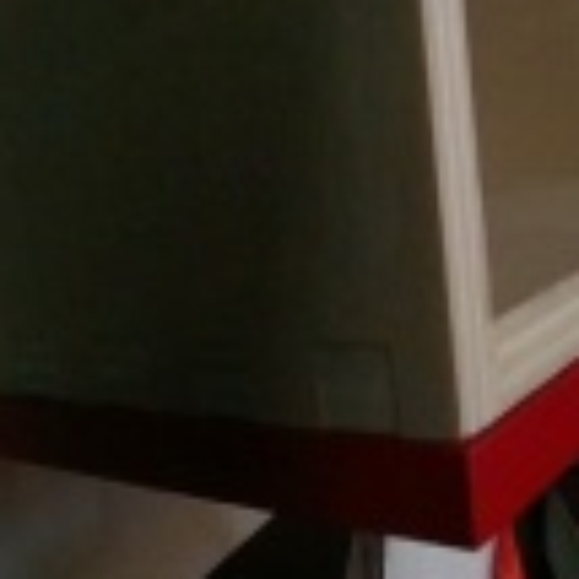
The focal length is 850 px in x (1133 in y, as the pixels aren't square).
Q1. How far back from the lens is the spot at 197,300? (in cm)
A1. 9.4

Q2. In this picture, how far from the camera is the spot at 121,78? (in cm)
A2. 9.7

Q3. please estimate depth for the spot at 576,500
(in cm)
A3. 10.4

Q4. distance from camera to the spot at 67,576? (in cm)
A4. 15.0

Q5. the depth at the spot at 159,62? (in cm)
A5. 9.2

Q6. Estimate, in the real 3D scene, the distance from the spot at 67,576 to the spot at 197,300. (in cm)
A6. 7.2

Q7. Compute the depth of the spot at 62,121 in camera coordinates. (in cm)
A7. 10.5

Q8. Find the distance between the spot at 127,457 and the camera. (in cm)
A8. 10.5

